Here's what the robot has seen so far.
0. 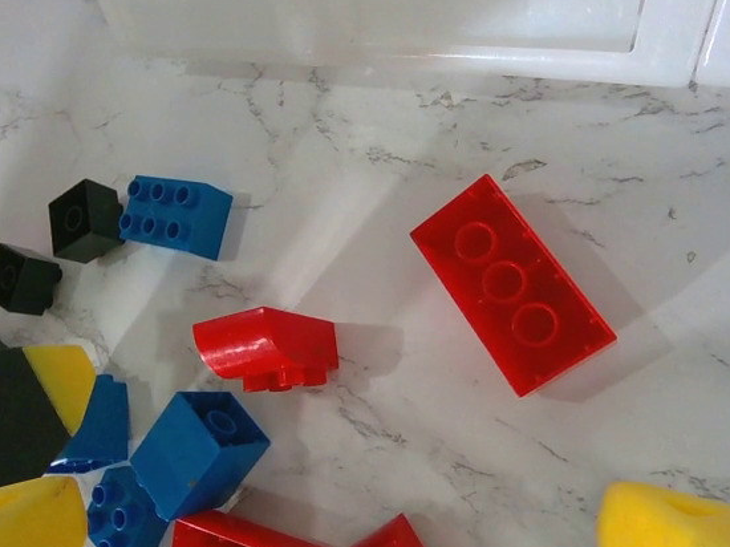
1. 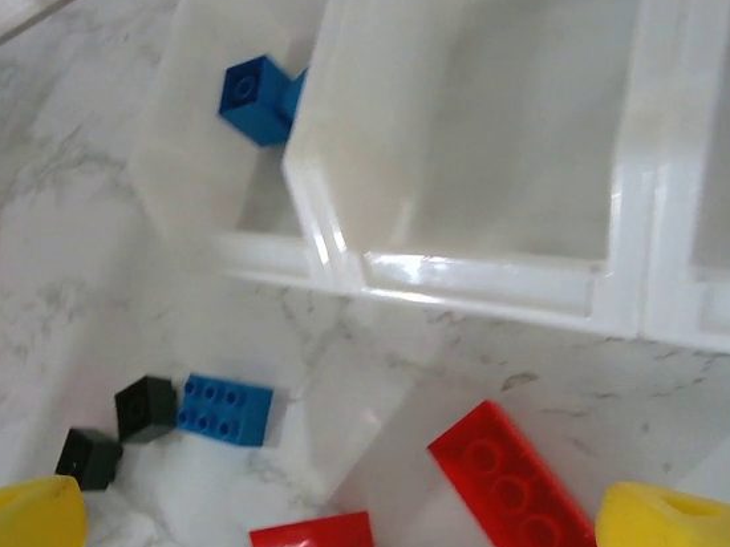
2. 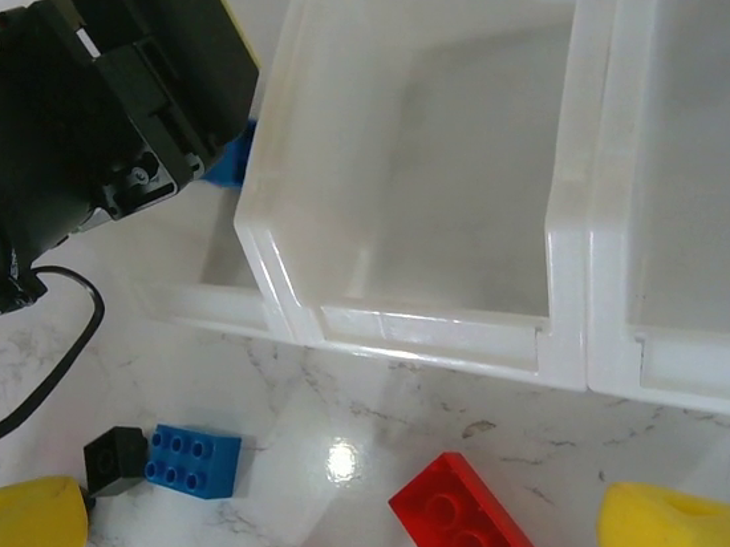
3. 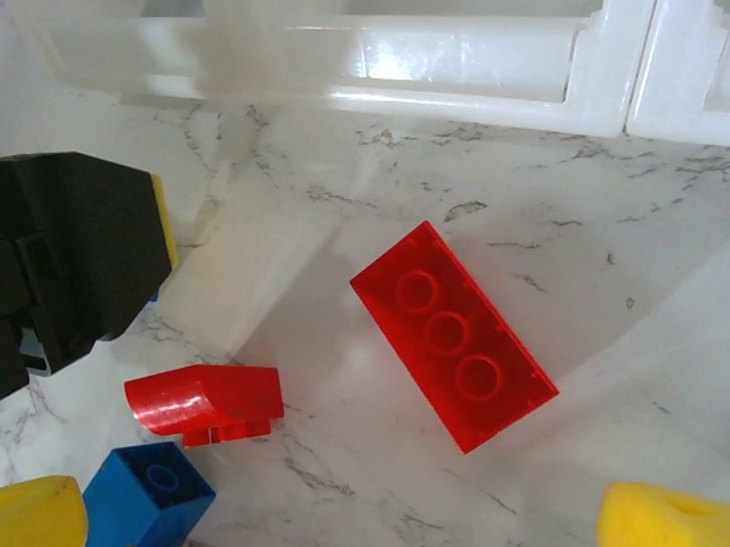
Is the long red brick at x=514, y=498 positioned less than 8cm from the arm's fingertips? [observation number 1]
No
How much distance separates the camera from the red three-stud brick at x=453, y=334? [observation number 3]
Around 15.7cm
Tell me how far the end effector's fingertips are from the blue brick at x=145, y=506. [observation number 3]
Around 11.6cm
